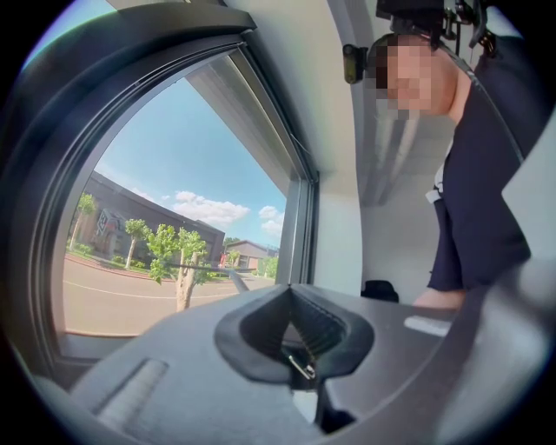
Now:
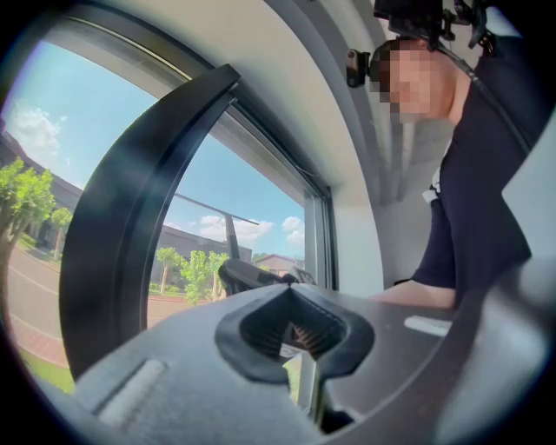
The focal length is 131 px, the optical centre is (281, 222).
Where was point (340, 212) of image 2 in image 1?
[326, 201]
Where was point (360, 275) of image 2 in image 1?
[339, 271]
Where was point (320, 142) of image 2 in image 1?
[319, 119]
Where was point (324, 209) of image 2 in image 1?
[310, 194]
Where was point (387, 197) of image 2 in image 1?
[370, 200]
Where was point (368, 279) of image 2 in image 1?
[347, 275]
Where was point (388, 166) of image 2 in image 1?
[380, 167]
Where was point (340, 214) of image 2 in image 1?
[326, 203]
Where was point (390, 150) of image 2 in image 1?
[386, 151]
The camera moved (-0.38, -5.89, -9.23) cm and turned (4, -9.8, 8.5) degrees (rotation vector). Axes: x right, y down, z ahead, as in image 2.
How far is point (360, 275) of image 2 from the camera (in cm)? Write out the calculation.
Match in image 1: (339, 271)
Lens distortion: too large to triangulate
Estimated depth ≈ 62.1 cm
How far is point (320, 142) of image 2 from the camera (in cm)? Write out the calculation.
Match in image 1: (319, 119)
Lens distortion: too large to triangulate
Estimated depth ≈ 60.9 cm
